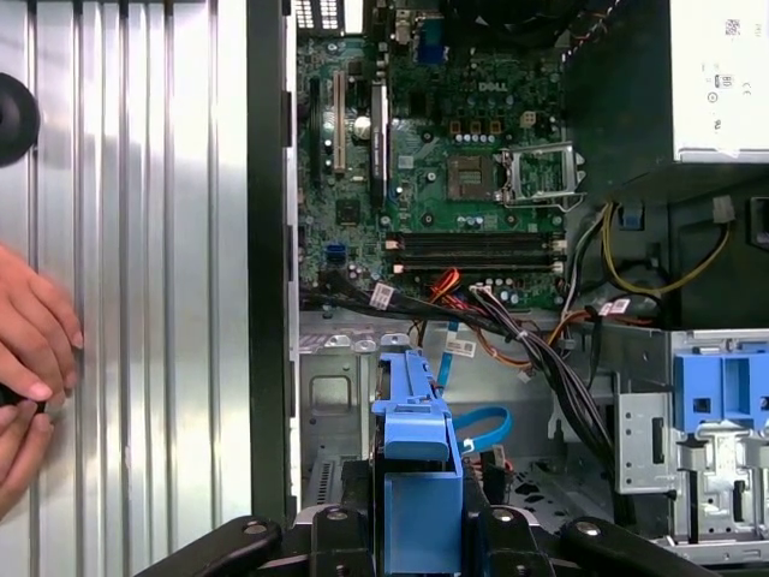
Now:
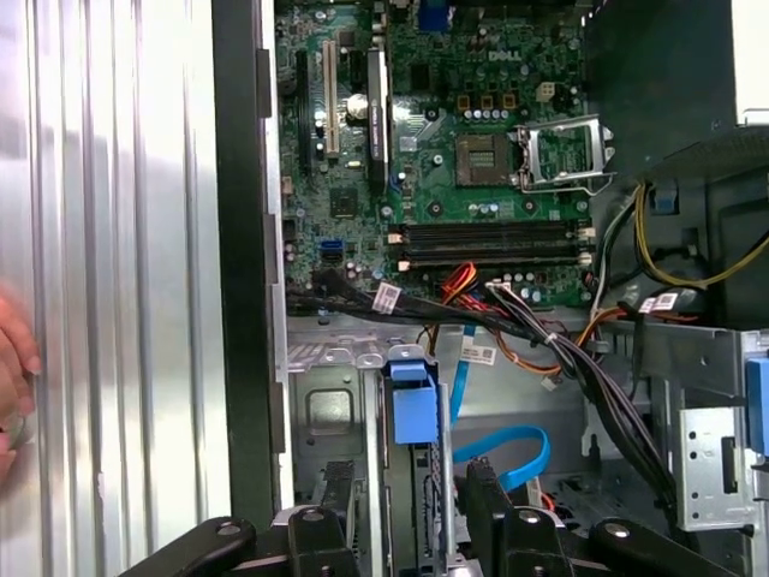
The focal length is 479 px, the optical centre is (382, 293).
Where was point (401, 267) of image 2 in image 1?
[396, 270]
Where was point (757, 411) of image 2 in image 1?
[681, 397]
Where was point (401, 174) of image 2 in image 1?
[399, 189]
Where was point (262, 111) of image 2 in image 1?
[285, 141]
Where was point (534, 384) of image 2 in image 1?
[509, 375]
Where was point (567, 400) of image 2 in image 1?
[539, 391]
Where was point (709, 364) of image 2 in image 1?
[648, 359]
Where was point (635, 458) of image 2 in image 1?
[587, 438]
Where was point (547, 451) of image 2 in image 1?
[508, 423]
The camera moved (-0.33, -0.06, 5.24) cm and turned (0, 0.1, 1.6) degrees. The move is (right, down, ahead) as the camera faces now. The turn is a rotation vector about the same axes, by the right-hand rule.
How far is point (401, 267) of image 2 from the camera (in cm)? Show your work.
Same point in image 1: (396, 270)
Lens distortion: small
Without the rotation = (396, 270) rotated by (0, -0.1, -1.6) degrees = (395, 270)
Disparity in x = 395 - 401 = -6 px, too small to triangulate
Depth: about 34.9 cm
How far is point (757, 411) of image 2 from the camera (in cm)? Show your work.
Same point in image 1: (681, 397)
Lens distortion: small
Without the rotation = (681, 397) rotated by (0, -0.1, -1.6) degrees = (683, 389)
Disparity in x = 683 - 757 = -74 px
Pixels from centre = 683 - 382 = 301 px
Depth = (focal length * move right - pixels from centre * move ahead) / disparity = (479 * (-0.33) - 301 * 5.24) / (-74) = (-158.07 - 1577.24) / (-74) = -1735.31 / (-74) = 23.5 cm
